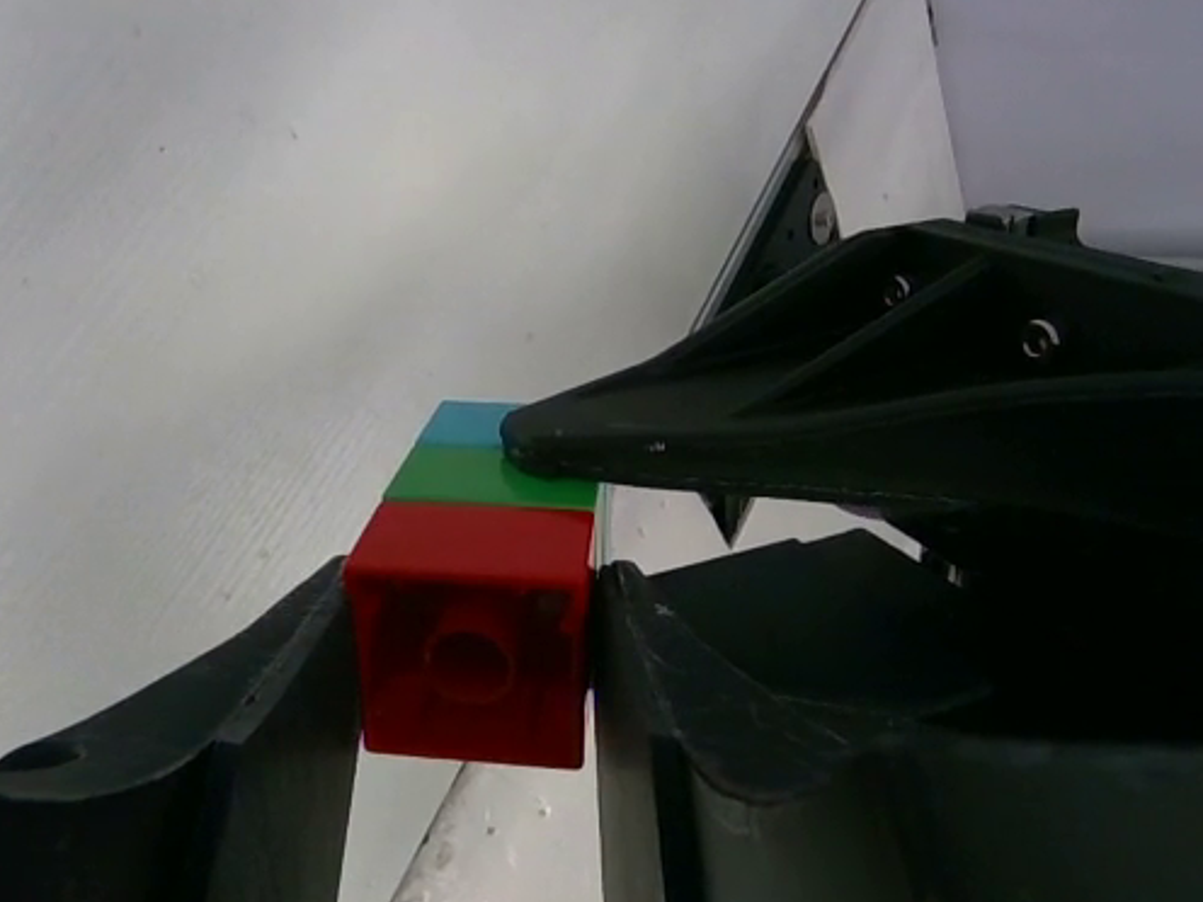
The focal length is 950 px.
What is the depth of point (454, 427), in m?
0.159
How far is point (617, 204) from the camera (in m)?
0.404
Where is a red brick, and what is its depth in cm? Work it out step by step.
Position in the image: (469, 701)
Edges: (459, 759), (472, 505)
Apparent size = sqrt((472 - 459)**2 + (759 - 505)**2) = 254 px
Physical size ~ 3.6 cm
Depth = focal length * physical size / apparent size = 950 * 3.6 / 254 = 13.5 cm
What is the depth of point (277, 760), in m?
0.090
